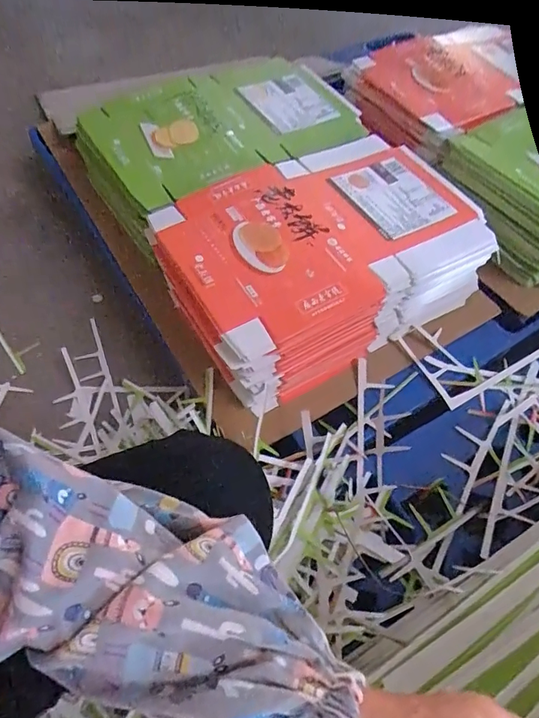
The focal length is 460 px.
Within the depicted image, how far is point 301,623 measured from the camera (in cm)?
24.9

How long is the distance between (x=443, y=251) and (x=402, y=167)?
0.628ft

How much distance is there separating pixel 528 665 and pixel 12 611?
379 mm

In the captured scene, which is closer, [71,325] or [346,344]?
[346,344]

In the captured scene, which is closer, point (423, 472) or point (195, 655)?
point (195, 655)

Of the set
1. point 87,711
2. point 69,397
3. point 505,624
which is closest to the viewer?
point 505,624

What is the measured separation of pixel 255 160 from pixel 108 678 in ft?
2.496

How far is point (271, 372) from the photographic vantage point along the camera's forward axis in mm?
622

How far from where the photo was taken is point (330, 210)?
2.241 feet

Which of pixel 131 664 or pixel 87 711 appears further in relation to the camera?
pixel 87 711

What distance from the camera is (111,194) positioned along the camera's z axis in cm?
94.1

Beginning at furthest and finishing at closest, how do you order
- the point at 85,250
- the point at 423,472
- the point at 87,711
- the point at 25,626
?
the point at 85,250 → the point at 423,472 → the point at 87,711 → the point at 25,626

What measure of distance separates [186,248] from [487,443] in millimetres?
532

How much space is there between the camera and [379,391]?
709 mm

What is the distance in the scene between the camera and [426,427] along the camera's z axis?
70.2 centimetres

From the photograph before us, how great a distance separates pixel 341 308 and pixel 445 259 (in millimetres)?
186

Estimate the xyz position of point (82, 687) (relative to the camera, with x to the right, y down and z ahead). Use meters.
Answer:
(-0.096, 0.169, 0.236)

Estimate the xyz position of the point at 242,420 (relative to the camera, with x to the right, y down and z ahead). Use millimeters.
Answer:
(-41, 94, 697)

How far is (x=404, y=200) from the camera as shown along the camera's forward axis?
0.709 m

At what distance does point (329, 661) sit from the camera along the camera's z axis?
23.9 centimetres

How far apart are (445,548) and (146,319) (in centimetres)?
76.2

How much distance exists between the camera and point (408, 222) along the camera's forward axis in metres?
0.678

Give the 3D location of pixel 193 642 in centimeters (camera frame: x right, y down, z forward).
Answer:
(-3.8, 14.4, 23.2)
